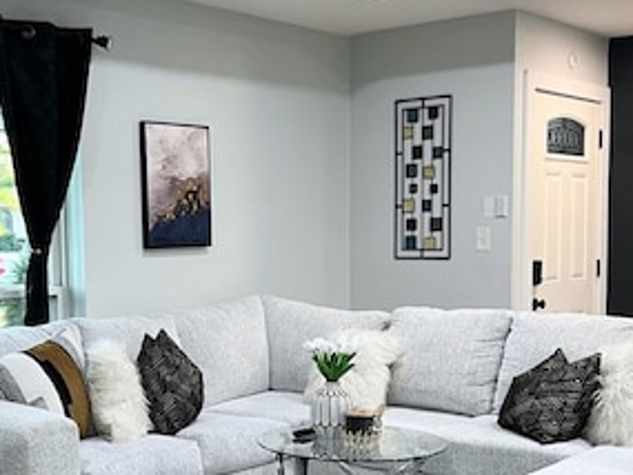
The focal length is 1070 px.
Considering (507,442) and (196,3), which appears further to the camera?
(196,3)

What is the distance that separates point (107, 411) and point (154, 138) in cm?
172

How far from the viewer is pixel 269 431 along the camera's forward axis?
408cm

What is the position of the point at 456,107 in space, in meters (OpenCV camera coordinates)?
(0.78, -0.72, 6.08)

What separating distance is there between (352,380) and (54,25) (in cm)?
202

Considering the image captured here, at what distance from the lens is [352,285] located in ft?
21.5

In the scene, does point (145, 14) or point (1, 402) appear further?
point (145, 14)

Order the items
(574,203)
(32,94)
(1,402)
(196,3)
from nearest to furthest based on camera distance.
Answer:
(1,402) → (32,94) → (196,3) → (574,203)

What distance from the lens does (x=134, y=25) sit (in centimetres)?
516

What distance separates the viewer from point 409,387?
4.66m

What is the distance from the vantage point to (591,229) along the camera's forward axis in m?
6.70

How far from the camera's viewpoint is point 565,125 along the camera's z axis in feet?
20.9

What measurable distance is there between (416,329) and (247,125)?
65.3 inches

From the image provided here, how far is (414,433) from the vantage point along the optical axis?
386cm

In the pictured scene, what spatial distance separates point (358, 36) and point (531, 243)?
161cm

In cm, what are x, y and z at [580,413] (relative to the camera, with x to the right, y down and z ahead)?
(98, 66, 398)

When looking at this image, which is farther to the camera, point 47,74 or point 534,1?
point 534,1

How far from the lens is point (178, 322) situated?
4.77 metres

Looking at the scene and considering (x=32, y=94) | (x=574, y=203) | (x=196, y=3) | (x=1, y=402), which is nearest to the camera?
(x=1, y=402)

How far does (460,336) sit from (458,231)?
151 centimetres

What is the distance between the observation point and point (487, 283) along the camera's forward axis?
598 centimetres

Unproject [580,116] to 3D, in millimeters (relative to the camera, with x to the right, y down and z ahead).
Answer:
(1566, -712, 6516)

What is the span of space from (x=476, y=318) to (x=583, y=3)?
2008 millimetres
